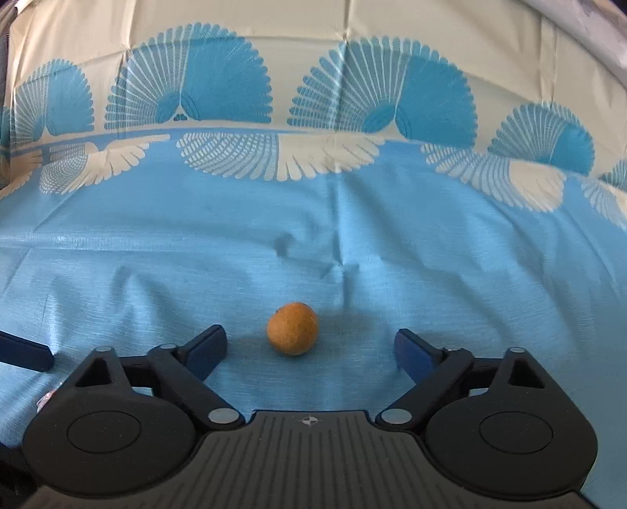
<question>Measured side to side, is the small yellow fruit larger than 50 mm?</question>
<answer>Nope.</answer>
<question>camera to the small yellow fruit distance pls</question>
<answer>137 mm.</answer>
